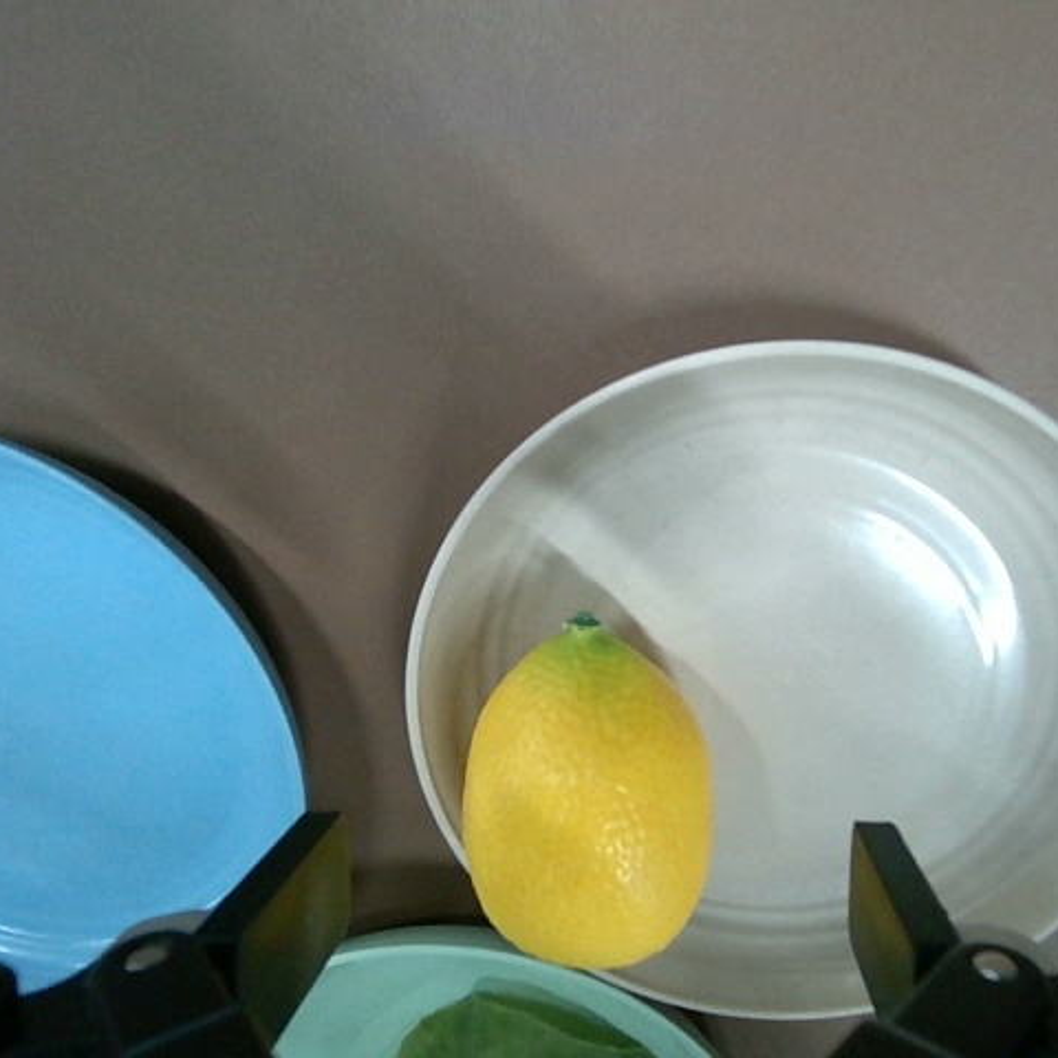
(1) How wide should I open the fingers to get around the lemon?
Solution: 6.0 cm wide.
(2) How far away does the lemon sit from the point where this was shot?
Solution: Close to 19.1 cm.
